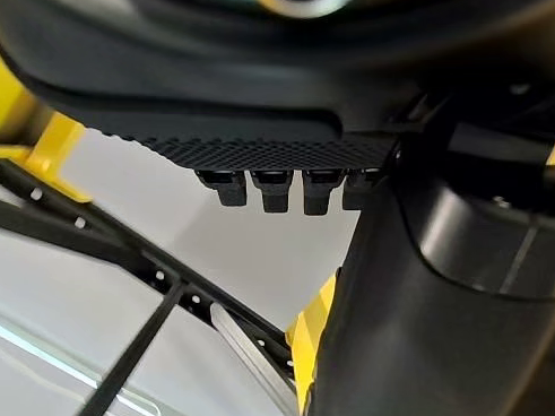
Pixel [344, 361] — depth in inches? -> 3.0 inches.
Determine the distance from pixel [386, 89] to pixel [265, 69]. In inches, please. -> 0.7 inches.
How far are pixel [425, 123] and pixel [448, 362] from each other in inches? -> 1.7 inches.
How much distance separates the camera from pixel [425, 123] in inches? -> 2.3 inches.
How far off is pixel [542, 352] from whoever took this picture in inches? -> 2.4 inches.
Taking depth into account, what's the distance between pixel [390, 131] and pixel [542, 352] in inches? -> 2.1 inches.
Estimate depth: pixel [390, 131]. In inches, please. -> 2.6 inches.
